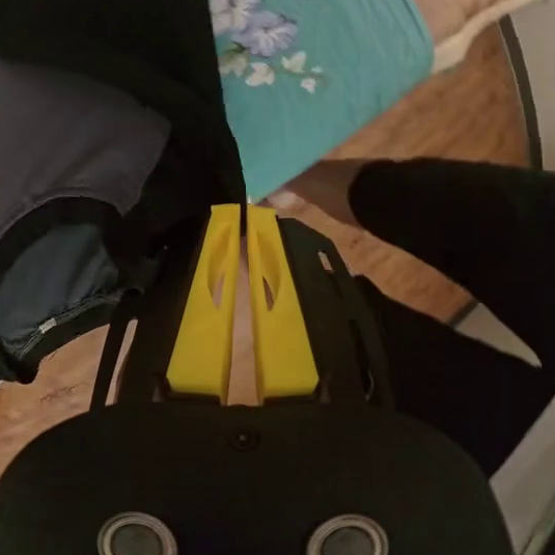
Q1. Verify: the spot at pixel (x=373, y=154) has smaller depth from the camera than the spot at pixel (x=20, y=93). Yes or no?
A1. no

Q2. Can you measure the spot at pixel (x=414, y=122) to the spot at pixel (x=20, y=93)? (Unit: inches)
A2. 64.5 inches

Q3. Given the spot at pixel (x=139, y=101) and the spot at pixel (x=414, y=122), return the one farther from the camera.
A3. the spot at pixel (x=414, y=122)

